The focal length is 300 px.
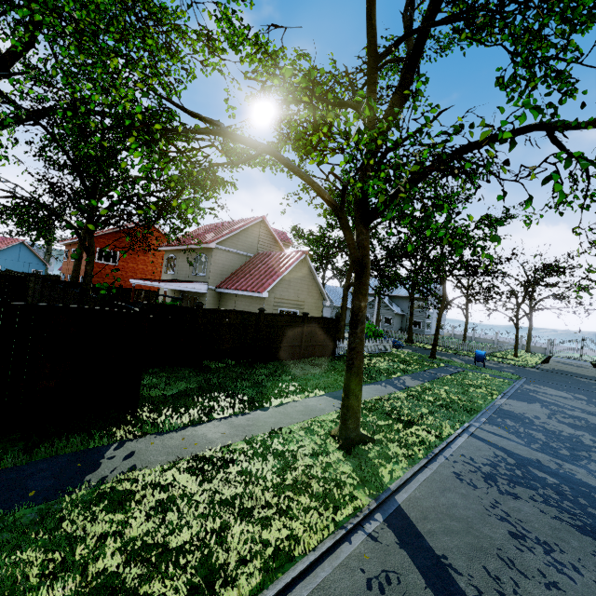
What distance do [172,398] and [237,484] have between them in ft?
13.1

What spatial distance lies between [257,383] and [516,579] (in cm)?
795

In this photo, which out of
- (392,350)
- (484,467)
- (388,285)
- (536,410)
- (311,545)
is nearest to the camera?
(311,545)

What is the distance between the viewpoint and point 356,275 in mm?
7312

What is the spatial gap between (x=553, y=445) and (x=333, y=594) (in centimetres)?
904

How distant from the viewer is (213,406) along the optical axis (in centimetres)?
797

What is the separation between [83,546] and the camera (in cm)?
352

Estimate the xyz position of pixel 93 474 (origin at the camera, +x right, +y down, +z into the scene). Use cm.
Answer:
(-326, 282, 476)

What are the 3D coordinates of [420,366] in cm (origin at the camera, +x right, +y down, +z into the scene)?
(781, 437, 1902)

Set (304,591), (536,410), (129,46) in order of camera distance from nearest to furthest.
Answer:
1. (304,591)
2. (129,46)
3. (536,410)

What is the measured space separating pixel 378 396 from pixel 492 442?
3610 millimetres

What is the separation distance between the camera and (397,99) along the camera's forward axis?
22.2 ft

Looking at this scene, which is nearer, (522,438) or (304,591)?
(304,591)

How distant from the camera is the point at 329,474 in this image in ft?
18.9

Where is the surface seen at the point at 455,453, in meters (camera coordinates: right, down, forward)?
(4.01, 3.93, 7.56)

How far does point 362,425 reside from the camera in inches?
319

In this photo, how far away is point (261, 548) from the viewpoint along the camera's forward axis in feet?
12.5

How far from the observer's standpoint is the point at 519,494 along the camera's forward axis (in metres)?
5.96

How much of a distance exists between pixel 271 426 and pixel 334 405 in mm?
3014

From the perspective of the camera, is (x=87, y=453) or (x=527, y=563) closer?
(x=527, y=563)

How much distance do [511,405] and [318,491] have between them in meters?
11.9

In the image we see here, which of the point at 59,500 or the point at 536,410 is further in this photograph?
the point at 536,410

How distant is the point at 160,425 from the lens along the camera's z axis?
6488 millimetres
